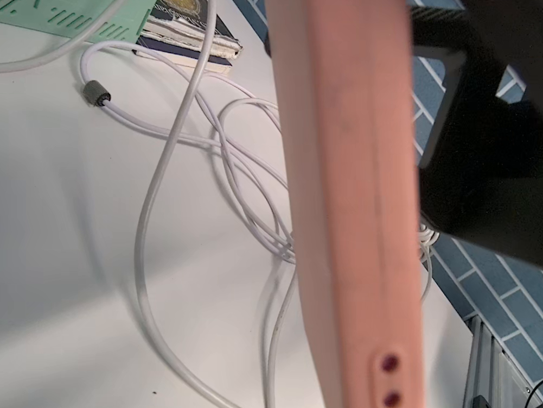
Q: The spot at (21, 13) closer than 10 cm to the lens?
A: no
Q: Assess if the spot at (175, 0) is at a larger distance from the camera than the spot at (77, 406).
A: yes
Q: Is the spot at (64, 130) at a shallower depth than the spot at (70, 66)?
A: yes
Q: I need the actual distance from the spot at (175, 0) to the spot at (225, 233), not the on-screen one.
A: approx. 24.4 cm
